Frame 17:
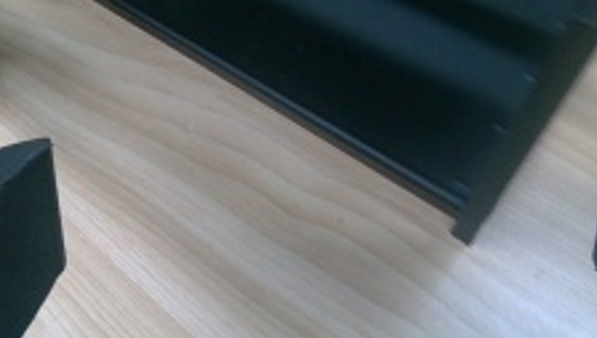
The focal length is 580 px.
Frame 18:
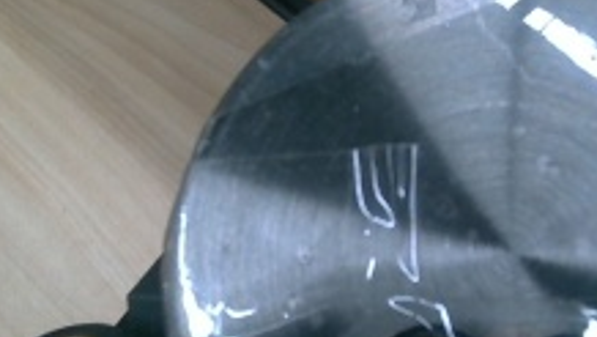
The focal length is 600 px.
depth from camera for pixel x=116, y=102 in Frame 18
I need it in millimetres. 307
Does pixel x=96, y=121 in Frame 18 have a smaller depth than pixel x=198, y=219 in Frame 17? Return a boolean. False
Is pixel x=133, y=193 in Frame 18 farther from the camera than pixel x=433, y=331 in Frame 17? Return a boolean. True
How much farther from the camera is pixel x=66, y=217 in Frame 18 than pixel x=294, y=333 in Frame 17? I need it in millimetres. 61
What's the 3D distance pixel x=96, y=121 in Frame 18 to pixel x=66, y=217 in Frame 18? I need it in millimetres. 48
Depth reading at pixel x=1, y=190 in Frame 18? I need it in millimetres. 300
